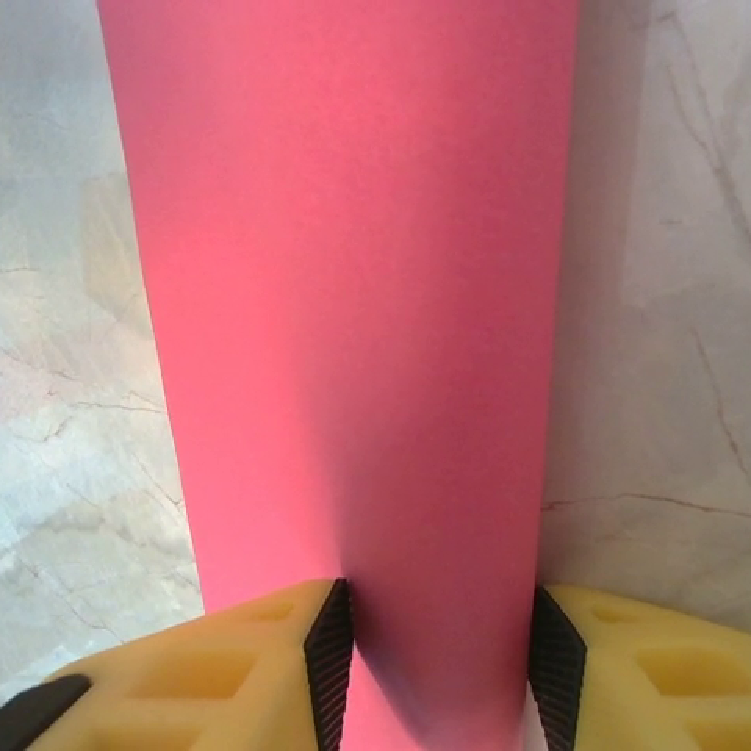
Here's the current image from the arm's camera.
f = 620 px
<question>Is the pink sheet @ [349, 282] located on the left relative to the gripper in this image? Write 1 for yes and 0 for no.</question>
<answer>1</answer>
<question>In the direction the fingers point, how far is the pink sheet @ [349, 282] ahead of the jaws?</question>
<answer>11 millimeters</answer>
<question>Vertically, in the tool's frame, how far is it from the tool tip's line to the pink sheet @ [349, 282]?</question>
<answer>48 millimeters up</answer>
